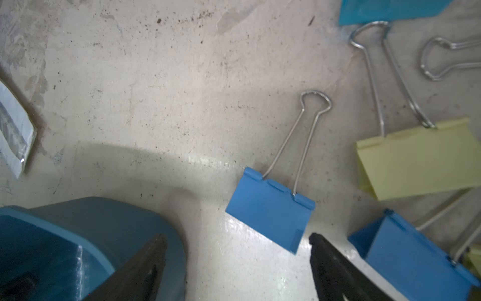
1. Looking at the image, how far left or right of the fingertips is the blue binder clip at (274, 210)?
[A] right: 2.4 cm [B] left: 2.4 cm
A
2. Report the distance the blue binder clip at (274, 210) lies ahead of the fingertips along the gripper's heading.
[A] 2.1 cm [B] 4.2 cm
A
